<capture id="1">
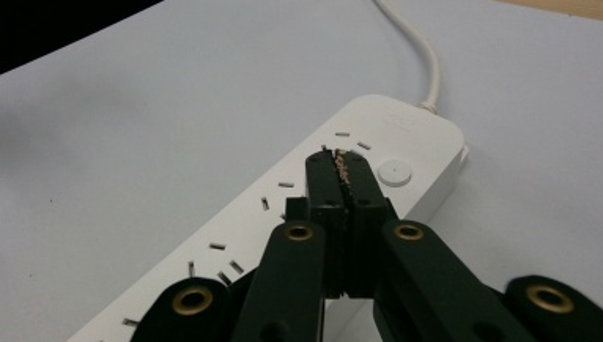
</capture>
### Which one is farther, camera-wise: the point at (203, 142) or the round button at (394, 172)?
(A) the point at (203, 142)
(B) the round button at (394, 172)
A

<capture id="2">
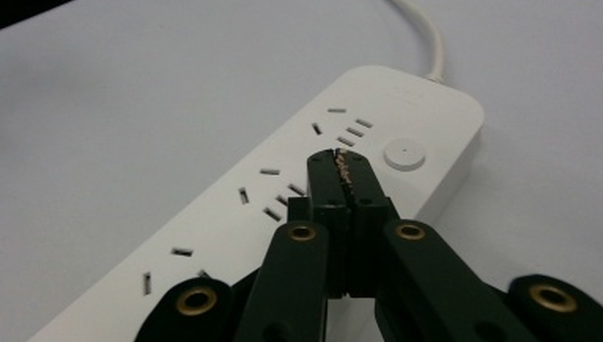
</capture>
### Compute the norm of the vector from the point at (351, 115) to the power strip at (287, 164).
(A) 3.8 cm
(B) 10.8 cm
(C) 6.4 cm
A

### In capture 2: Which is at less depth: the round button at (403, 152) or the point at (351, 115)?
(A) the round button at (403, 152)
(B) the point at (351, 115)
A

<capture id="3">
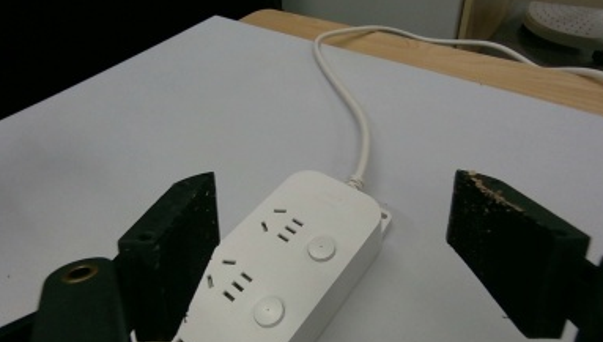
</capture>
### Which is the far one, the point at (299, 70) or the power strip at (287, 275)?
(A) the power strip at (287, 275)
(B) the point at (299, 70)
B

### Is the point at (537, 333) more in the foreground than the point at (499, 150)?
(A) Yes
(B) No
A

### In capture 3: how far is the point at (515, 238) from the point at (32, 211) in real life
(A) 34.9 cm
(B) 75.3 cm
A

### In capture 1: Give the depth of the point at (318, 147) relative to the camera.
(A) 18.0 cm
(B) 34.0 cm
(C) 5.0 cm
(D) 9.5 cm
A

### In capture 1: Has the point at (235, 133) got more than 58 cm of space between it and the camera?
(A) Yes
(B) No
B

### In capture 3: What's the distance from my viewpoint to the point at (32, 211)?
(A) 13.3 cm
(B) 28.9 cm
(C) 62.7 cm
B

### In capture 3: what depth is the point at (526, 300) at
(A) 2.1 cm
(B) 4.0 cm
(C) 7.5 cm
C

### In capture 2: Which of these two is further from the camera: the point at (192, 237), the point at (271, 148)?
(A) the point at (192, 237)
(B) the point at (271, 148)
B

